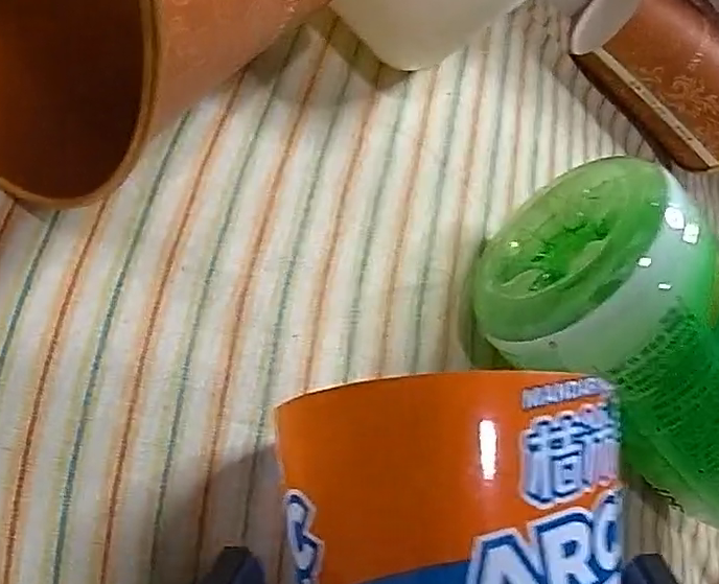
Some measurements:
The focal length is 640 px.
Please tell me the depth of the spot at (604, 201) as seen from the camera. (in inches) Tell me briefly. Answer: The range from the camera to the spot at (604, 201) is 5.9 in.
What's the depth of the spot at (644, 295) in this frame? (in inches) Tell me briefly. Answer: From the lens, the spot at (644, 295) is about 5.2 in away.
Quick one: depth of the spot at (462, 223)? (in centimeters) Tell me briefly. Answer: The range from the camera to the spot at (462, 223) is 19.0 cm.
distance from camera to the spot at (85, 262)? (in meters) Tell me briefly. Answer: From where the picture was taken, the spot at (85, 262) is about 0.124 m away.
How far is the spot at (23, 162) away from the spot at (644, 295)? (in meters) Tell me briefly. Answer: From the spot at (23, 162) to the spot at (644, 295) it is 0.135 m.
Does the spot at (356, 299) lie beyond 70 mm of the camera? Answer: Yep.
